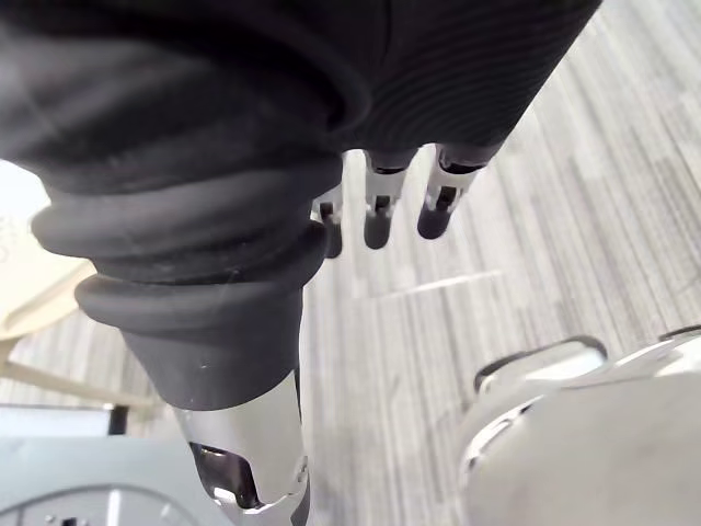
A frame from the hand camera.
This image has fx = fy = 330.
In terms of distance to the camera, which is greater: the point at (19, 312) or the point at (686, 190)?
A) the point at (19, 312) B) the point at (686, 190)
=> B
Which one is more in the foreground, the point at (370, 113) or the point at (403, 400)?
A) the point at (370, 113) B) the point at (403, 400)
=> A
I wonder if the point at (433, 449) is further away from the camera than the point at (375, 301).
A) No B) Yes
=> A
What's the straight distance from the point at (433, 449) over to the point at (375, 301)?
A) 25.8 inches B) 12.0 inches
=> B
